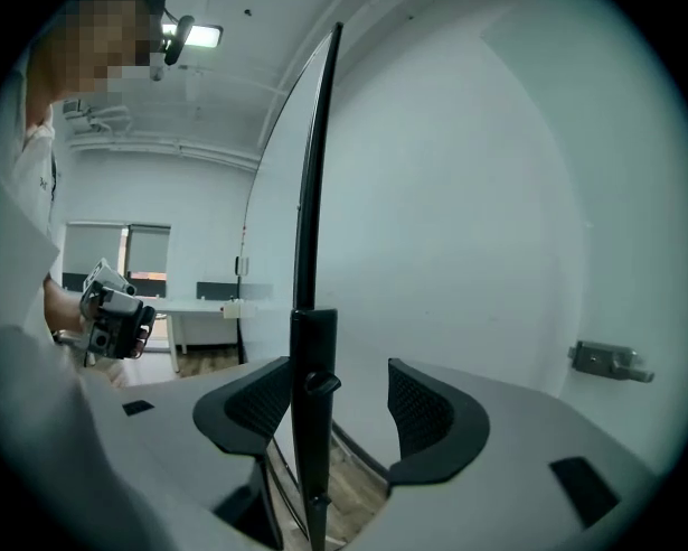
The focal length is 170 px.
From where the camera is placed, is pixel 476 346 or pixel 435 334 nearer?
pixel 476 346

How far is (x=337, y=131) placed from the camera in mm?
1304

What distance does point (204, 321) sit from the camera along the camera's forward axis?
1.951 metres

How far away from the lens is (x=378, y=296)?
2.739 feet

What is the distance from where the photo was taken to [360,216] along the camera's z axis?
3.231ft

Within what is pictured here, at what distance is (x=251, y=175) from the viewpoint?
2.356 m

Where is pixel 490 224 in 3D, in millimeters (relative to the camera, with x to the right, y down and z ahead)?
(499, -174, 459)

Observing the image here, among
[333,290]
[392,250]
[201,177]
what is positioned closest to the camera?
[392,250]

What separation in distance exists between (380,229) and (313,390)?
0.838m

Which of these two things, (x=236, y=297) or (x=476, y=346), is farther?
(x=236, y=297)

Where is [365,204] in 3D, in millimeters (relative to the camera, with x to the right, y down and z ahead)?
(127, -424, 961)

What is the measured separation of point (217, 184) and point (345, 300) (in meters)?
2.706

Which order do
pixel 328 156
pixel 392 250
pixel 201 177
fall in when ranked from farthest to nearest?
pixel 201 177, pixel 328 156, pixel 392 250

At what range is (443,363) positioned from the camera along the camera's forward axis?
21.80 inches

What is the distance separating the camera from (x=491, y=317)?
17.56 inches

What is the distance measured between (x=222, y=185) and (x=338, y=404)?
3153 mm

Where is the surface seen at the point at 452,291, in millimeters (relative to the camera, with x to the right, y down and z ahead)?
(399, 60, 561)

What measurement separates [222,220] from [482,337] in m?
3.034

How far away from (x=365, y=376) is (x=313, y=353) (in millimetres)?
900

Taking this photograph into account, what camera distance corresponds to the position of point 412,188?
0.715 meters

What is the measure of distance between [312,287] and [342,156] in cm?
142.8

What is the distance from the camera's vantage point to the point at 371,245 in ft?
2.934

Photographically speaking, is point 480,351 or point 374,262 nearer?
point 480,351
